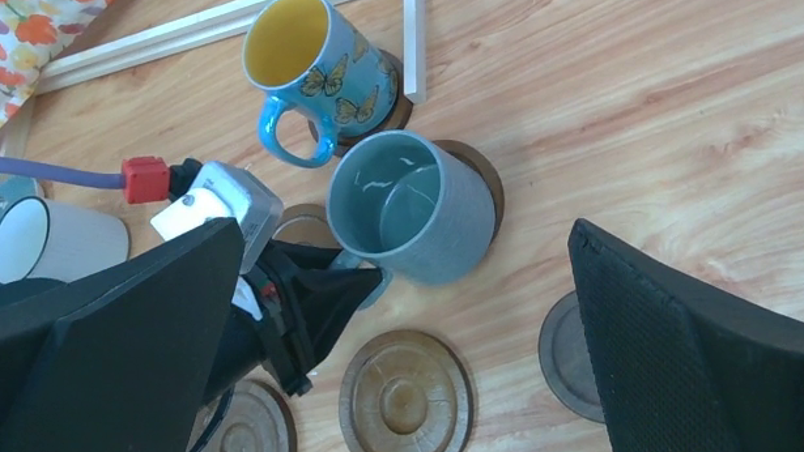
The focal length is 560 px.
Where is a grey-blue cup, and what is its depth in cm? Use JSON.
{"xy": [408, 200], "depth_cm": 45.5}
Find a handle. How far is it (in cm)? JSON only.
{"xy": [277, 105], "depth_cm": 42.9}
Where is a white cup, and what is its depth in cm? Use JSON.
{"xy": [58, 242], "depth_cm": 53.3}
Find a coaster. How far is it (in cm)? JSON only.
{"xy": [404, 405], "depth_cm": 42.6}
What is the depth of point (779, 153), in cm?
37.7
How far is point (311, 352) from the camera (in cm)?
34.4
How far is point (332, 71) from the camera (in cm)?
42.6
